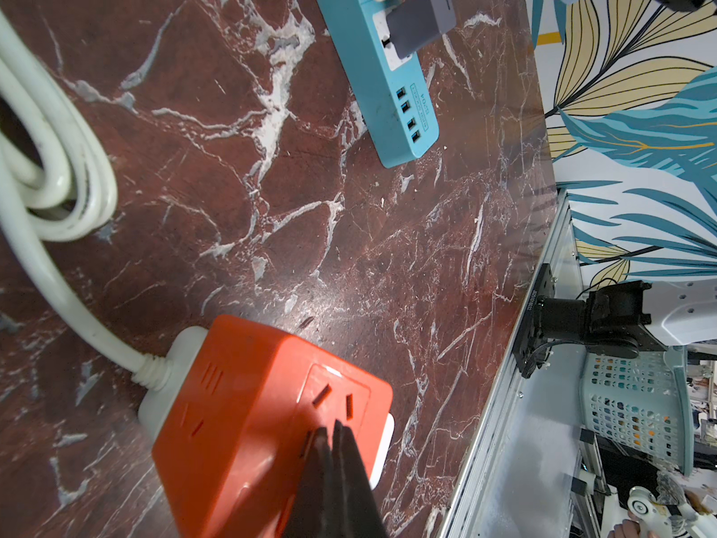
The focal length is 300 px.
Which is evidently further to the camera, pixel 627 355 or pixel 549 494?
pixel 549 494

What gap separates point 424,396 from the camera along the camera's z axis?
0.31m

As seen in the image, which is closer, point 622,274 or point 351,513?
point 351,513

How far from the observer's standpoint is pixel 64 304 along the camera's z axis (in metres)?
0.10

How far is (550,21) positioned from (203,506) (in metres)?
0.76

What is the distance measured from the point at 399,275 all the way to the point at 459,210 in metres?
0.13

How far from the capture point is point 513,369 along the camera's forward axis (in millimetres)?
485

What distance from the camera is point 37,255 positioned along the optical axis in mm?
92

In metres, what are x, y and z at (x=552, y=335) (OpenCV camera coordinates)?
(0.304, 0.098, 0.507)

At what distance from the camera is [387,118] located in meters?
0.23

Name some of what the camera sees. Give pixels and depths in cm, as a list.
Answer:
- orange socket cube (246, 419): 8.3 cm
- grey plug (418, 19): 20.3 cm

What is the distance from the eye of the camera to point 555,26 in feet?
1.82

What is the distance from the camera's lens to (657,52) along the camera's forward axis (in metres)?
0.52

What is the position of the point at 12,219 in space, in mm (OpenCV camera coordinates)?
(-111, -15, 86)

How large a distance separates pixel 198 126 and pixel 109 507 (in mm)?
173

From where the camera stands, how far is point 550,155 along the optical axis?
0.63 m

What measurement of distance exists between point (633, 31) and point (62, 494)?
81.0 centimetres

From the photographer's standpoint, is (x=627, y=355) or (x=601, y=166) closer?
(x=627, y=355)
